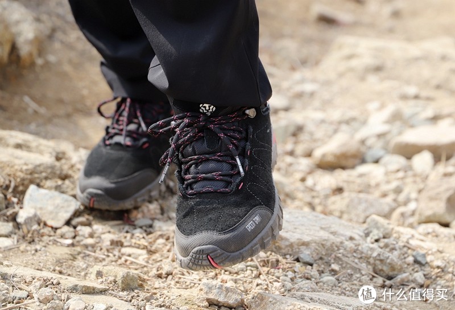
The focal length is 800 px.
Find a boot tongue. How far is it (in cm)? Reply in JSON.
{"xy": [206, 146], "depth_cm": 88.4}
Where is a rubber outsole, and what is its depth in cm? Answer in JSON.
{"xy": [233, 258], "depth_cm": 84.1}
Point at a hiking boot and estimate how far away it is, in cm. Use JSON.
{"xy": [222, 184], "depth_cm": 87.9}
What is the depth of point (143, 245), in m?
1.00
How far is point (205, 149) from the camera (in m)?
0.88
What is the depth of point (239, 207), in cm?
86.9
